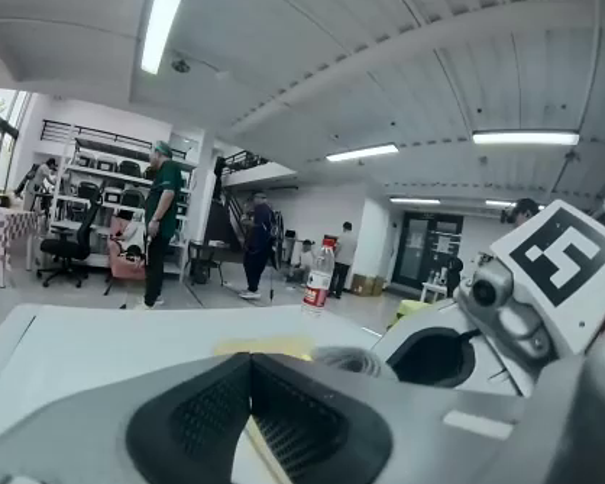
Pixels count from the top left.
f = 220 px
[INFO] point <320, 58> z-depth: 2.0m
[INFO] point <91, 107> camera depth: 4.4m
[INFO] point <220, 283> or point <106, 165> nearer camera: Point <106, 165>
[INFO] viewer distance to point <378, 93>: 2.4m
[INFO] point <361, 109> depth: 2.8m
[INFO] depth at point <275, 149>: 4.7m
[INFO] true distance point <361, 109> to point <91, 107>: 8.0m
